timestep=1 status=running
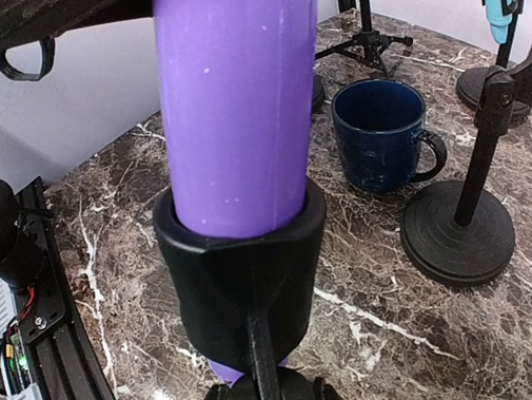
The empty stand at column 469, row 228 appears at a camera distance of 0.281 meters.
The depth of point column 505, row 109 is 0.187 meters.
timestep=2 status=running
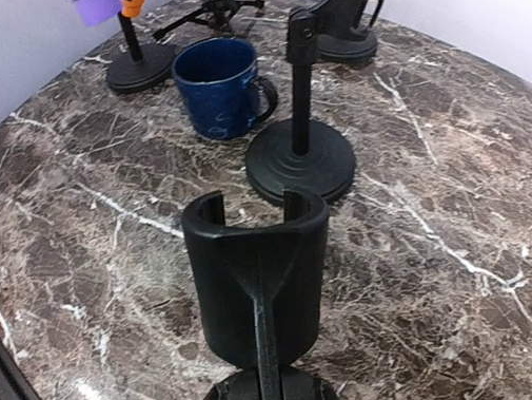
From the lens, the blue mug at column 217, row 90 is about 0.331 meters away.
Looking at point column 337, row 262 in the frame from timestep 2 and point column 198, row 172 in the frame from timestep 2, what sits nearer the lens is point column 337, row 262 in the frame from timestep 2.
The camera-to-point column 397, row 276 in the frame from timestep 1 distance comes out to 0.293 meters.
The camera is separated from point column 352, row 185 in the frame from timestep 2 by 0.350 meters.
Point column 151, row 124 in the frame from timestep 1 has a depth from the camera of 0.543 meters.
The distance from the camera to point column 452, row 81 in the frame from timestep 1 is 0.454 meters.
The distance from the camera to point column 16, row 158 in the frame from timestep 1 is 0.489 meters.
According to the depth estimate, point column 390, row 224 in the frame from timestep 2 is 0.322 meters from the camera.
